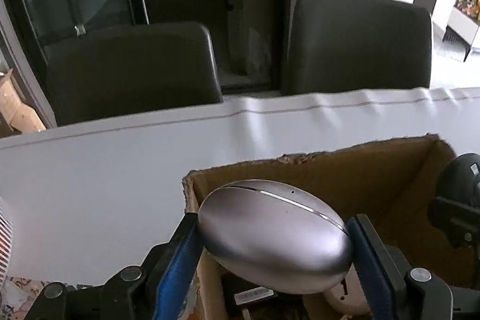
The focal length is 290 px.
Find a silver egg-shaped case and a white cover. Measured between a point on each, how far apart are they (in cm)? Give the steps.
Silver egg-shaped case: pixel (273, 241), depth ≈ 9.3 cm
White cover: pixel (115, 174), depth ≈ 38.7 cm
Gap across the image ≈ 24.3 cm
Depth gap = 38.7 - 9.3 = 29.4 cm
Total distance = √(gap across the image² + depth gap²) = √(24.3² + 29.4²) = 38.1 cm
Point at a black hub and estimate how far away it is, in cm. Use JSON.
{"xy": [469, 181], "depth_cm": 14.0}
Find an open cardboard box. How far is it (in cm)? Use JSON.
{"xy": [325, 167], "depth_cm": 24.0}
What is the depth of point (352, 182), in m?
0.27
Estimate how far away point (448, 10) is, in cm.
216.6
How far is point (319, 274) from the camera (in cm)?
9.4
